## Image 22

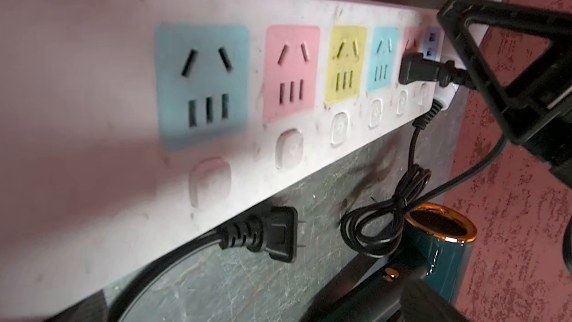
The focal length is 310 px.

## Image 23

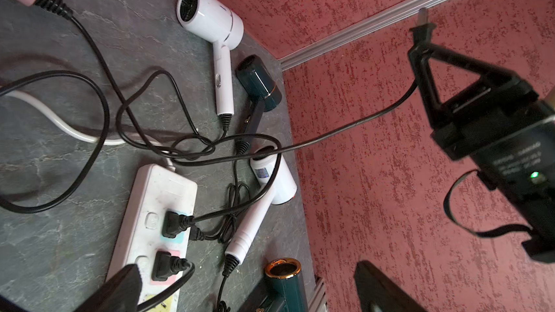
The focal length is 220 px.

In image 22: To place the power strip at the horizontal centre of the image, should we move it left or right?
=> right
